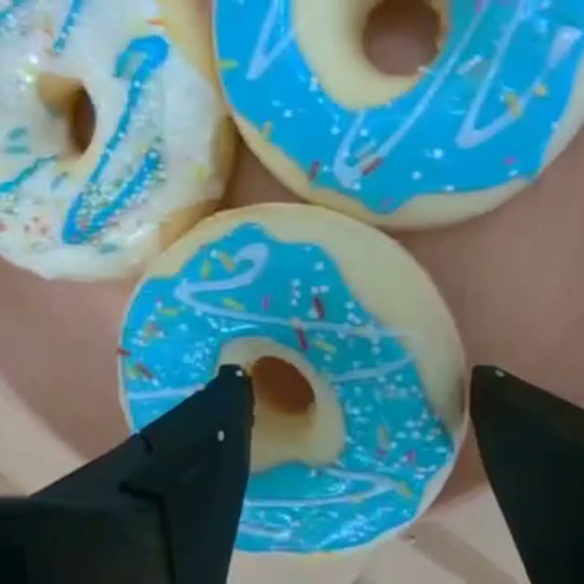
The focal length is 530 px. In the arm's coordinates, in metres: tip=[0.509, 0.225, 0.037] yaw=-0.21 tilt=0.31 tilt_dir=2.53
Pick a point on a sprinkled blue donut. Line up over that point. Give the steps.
Sprinkled blue donut: pixel (287, 390)
Going straight down, the gripper lands at: (360, 386)
Gap right in the image ≈ -0.016 m
Gap up in the image ≈ -0.003 m
Image right, in the arm's axes = (cos(yaw), sin(yaw)) = (cos(-0.21), sin(-0.21)) = (0.978, -0.208)
Image up, in the arm's axes = (-sin(yaw), cos(yaw)) = (0.208, 0.978)
Move = gap right × image right + gap up × image up = -0.016 × (0.978, -0.208) + (-0.003) × (0.208, 0.978) = (-0.016, 0.000) m
New position = tip + move = (0.509, 0.225) + (-0.016, 0.000) = (0.493, 0.225) m
Length of the move = √((-0.016)² + 0.000²) = 0.016 m
Lined up already (within 0.02 m)? 0.016 < 0.02, so yes
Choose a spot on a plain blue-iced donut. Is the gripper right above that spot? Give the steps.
Plain blue-iced donut: pixel (417, 88)
Going straight down, the gripper lands at: (360, 386)
Gap right in the image ≈ 0.008 m
Gap up in the image ≈ 0.059 m
Image right, in the arm's axes = (cos(yaw), sin(yaw)) = (cos(-0.21), sin(-0.21)) = (0.978, -0.208)
Image up, in the arm's axes = (-sin(yaw), cos(yaw)) = (0.208, 0.978)
Move = gap right × image right + gap up × image up = 0.008 × (0.978, -0.208) + 0.059 × (0.208, 0.978) = (0.020, 0.056) m
New position = tip + move = (0.509, 0.225) + (0.020, 0.056) = (0.529, 0.281) m
Length of the move = √(0.020² + 0.056²) = 0.059 m
Lined up (within 0.02 m)? 0.059 ≥ 0.02, so no
